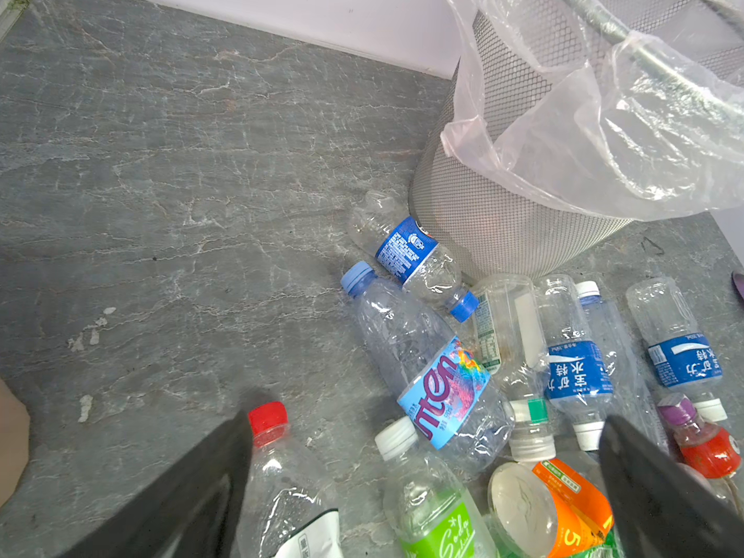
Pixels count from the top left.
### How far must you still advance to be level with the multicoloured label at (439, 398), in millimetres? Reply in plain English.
Measured along the approach axis, the fingertips are short of the multicoloured label at (439, 398) by 144 mm.

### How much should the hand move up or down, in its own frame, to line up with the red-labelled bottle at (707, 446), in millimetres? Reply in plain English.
The up/down offset of the red-labelled bottle at (707, 446) from the tool axis, in gripper coordinates, is 263 mm down.

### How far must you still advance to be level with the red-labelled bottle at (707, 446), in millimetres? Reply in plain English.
Measured along the approach axis, the fingertips are short of the red-labelled bottle at (707, 446) by 177 mm.

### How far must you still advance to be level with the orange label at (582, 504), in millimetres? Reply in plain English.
Measured along the approach axis, the fingertips are short of the orange label at (582, 504) by 102 mm.

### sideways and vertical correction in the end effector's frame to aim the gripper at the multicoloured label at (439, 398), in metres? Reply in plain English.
In the gripper's frame, pointing the fingers straight at the multicoloured label at (439, 398) calls for a shift of 0.022 m right and 0.153 m down.

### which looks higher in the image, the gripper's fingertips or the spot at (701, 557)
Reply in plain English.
In the image, the gripper's fingertips appear higher than the spot at (701, 557).

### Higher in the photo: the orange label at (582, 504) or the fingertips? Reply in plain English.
In the photo, the fingertips appear higher than the orange label at (582, 504).

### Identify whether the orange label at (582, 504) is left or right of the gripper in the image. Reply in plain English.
With the gripper as reference, the orange label at (582, 504) sits to the right.

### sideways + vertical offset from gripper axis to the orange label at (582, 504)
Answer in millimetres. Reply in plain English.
The alignment correction needed for the orange label at (582, 504) in the gripper's own frame is 136 mm right and 219 mm down.

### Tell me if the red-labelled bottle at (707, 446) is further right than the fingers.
Yes

